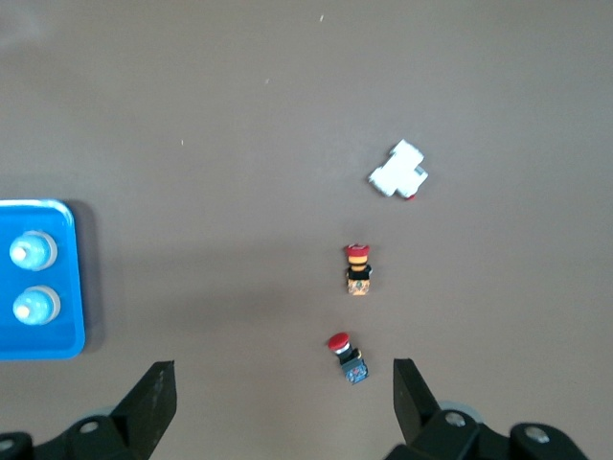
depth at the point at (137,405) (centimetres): 12
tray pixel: (75,277)
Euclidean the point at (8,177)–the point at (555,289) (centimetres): 93
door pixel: door not found
